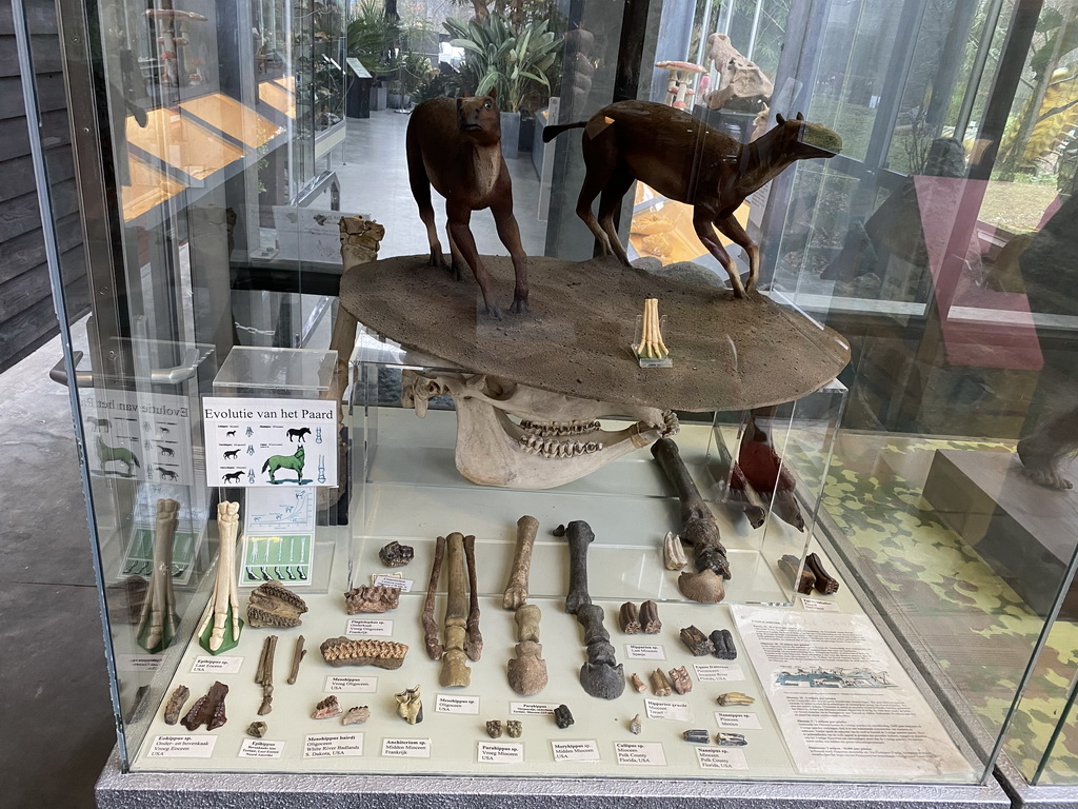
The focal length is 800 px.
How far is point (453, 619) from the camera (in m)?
1.498
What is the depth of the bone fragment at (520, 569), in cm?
166.7
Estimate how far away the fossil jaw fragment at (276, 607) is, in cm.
148.6
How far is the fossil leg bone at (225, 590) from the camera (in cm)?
141.6
